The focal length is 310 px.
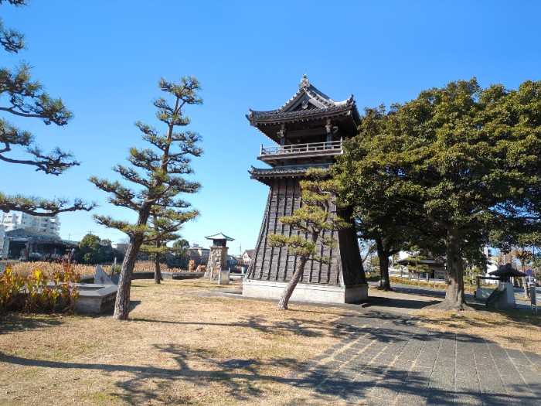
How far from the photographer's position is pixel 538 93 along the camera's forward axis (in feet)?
42.2

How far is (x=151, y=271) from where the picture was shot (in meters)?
29.5

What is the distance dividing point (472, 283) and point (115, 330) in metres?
53.4

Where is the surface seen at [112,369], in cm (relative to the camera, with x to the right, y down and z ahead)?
(-255, 268, 504)

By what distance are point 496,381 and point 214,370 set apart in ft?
16.3

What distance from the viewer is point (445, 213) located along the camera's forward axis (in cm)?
1327

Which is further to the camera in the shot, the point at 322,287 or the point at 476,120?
the point at 322,287

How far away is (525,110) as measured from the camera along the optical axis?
40.8 feet

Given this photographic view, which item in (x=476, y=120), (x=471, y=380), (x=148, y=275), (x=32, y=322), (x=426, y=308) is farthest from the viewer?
(x=148, y=275)

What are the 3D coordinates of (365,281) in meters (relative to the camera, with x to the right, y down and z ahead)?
(5.41, 4.50, 17.88)

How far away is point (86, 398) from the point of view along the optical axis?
3.94 meters

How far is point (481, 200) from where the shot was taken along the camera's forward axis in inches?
519

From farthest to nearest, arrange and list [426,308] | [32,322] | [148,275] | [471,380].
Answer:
[148,275]
[426,308]
[32,322]
[471,380]

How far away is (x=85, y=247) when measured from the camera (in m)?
40.0

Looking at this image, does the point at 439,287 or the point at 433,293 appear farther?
the point at 439,287

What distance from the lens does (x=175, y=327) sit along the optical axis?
8.55m

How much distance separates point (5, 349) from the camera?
563cm

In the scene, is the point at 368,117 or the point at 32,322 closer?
the point at 32,322

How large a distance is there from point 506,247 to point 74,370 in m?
16.4

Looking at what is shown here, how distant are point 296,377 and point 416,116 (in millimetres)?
13354

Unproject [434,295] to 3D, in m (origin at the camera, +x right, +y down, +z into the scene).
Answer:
(14.08, 7.89, 26.83)

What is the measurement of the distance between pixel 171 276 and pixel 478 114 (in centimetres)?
2576

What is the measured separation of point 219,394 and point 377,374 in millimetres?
2927
